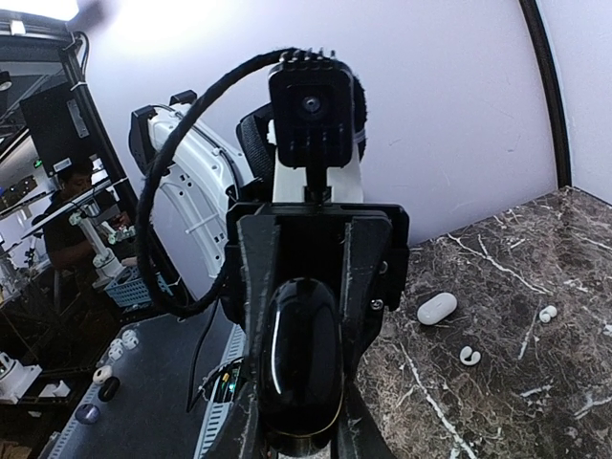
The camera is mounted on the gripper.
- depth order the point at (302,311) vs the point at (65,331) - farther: point at (65,331)
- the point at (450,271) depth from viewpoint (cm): 53.9
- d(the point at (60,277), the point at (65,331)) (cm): 72.4
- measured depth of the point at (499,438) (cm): 24.9
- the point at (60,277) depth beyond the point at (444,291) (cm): 251.6
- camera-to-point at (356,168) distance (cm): 17.8
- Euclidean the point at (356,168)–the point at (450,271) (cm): 44.8
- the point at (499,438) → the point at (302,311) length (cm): 33.0
